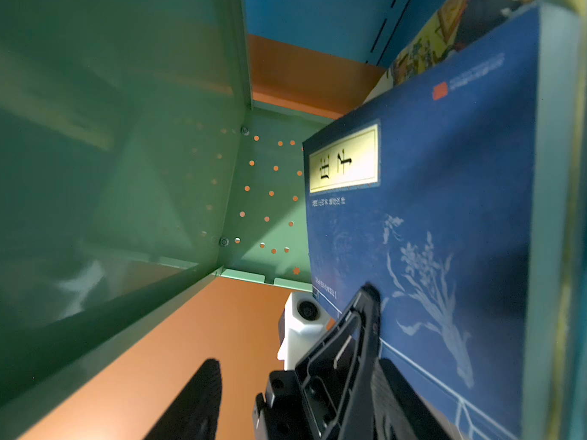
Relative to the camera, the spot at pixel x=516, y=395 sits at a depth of 8.9cm.
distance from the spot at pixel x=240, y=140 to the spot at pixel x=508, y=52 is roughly 29.6cm
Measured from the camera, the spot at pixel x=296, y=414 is 17.8cm away.
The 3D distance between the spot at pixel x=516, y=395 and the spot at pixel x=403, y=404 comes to 4.4cm.
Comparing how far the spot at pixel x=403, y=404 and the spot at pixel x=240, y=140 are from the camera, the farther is the spot at pixel x=240, y=140.
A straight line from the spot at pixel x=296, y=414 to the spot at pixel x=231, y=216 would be 21.7cm long.
